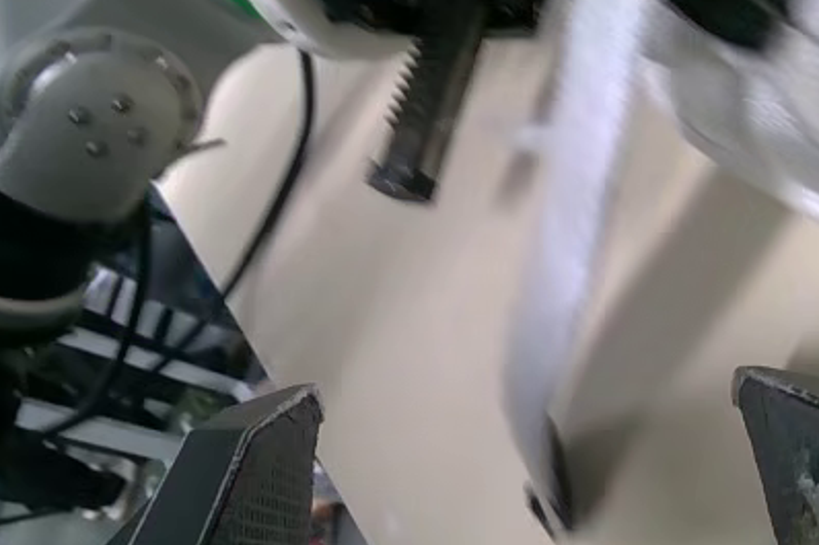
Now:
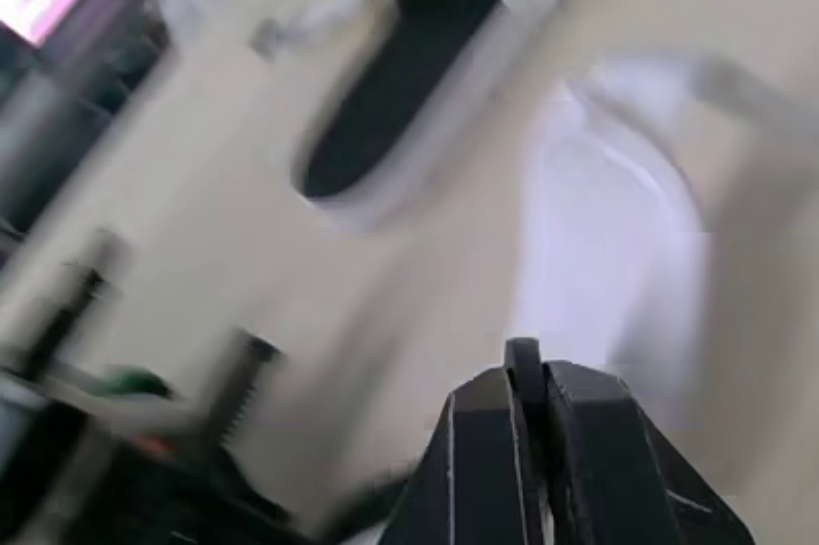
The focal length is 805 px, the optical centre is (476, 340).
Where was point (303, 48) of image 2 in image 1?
out of view
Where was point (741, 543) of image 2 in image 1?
on the gripper
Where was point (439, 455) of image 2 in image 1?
on the gripper
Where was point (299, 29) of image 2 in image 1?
out of view
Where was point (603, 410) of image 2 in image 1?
on the gripper
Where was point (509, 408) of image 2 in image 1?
on the gripper
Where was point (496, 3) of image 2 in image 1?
out of view
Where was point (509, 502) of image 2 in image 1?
on the gripper
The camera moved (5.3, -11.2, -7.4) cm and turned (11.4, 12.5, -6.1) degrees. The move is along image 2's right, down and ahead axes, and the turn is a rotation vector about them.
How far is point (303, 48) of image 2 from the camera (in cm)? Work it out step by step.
In image 1: out of view, so can't triangulate
Depth ≈ 51.2 cm
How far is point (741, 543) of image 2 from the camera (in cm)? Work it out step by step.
In image 1: it moves with the camera, so can't triangulate
Depth ≈ 6.8 cm
